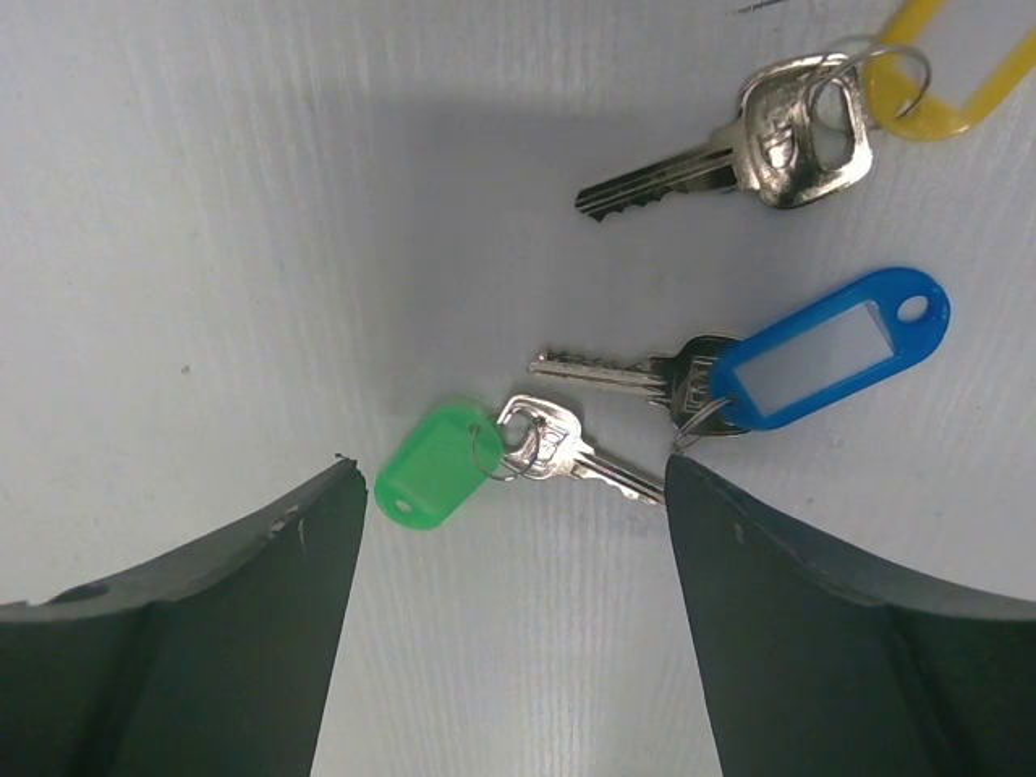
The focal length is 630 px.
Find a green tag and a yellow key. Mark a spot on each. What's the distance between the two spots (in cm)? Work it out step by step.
Green tag: at (426, 481), depth ≈ 17.2 cm
Yellow key: at (976, 41), depth ≈ 10.6 cm
Difference in the image plane ≈ 13.2 cm
Depth difference = 17.2 - 10.6 = 6.6 cm
Distance = √(difference in the image plane² + depth difference²) = √(13.2² + 6.6²) = 14.8 cm
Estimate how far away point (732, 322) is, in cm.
13.9
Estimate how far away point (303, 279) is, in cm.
15.5
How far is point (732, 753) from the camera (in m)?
0.105
